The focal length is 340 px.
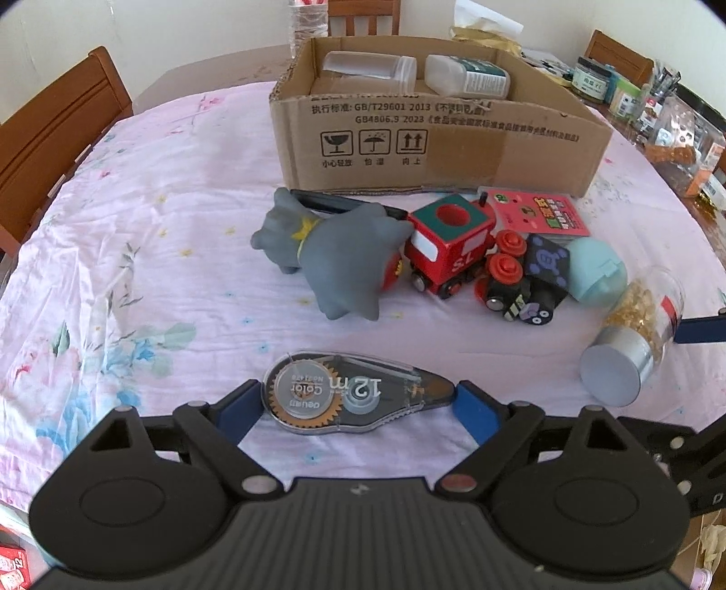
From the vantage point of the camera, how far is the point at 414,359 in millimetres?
163

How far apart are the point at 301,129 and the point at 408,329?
13.4cm

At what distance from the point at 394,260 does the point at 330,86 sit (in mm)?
286

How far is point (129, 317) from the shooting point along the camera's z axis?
6.77 inches

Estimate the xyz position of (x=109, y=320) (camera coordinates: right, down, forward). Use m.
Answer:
(-0.156, 0.010, 0.169)

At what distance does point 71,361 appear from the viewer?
15.5 cm

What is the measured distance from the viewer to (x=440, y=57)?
294mm

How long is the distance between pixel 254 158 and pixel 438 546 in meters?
0.291

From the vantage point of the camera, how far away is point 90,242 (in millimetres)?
208

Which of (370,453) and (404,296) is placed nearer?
(370,453)

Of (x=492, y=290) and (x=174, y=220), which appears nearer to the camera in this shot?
(x=492, y=290)

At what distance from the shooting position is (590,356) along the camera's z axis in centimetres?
13.9

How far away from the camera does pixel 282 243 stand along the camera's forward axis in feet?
0.528

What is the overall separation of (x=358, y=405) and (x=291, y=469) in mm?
43

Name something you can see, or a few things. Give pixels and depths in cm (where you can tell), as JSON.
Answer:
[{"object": "pink floral tabletop", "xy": [136, 254], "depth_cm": 20.0}, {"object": "clear correction tape dispenser", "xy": [352, 394]}]

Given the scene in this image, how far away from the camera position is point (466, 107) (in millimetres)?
176

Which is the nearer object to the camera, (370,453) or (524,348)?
(370,453)

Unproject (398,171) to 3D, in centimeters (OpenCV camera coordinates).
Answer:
(2.6, -9.1, 21.7)
